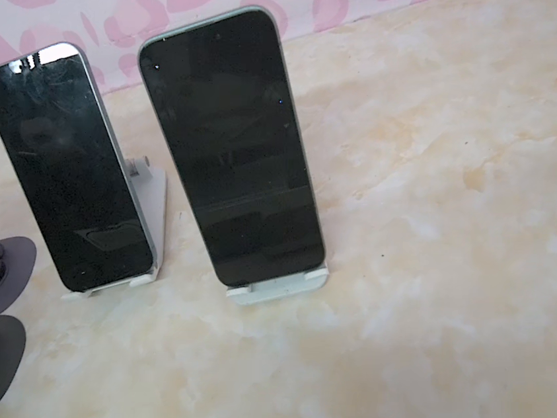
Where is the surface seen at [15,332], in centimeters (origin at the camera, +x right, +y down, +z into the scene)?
(-19.9, 8.7, 32.2)

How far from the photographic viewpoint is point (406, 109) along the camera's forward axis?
1.250 ft

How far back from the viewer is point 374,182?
337 millimetres

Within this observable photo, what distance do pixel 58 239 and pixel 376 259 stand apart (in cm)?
21.6

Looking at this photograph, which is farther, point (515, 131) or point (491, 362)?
point (515, 131)

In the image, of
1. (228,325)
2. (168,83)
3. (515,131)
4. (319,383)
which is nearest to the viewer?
(168,83)

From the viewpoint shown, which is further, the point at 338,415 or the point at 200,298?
the point at 200,298

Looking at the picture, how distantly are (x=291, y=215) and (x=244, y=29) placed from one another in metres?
0.098

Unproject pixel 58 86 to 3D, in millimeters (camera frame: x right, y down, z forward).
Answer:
(-138, -70, 273)

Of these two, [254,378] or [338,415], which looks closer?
[338,415]

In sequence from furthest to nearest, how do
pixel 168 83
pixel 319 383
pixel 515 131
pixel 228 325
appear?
1. pixel 515 131
2. pixel 228 325
3. pixel 319 383
4. pixel 168 83

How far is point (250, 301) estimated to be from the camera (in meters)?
0.285

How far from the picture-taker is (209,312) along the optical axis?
0.296m

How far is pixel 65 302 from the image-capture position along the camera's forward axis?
0.331m

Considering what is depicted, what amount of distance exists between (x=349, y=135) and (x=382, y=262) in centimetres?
12.3

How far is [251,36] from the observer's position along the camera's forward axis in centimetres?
21.7

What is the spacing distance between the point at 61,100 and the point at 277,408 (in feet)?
0.715

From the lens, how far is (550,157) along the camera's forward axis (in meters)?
0.316

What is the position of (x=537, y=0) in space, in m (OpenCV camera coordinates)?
(0.239, -0.178, 0.434)

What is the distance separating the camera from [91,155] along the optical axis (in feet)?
0.930

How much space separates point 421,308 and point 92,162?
222mm

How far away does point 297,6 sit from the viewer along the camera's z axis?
0.510 m

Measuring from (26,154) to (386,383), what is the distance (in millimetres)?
258
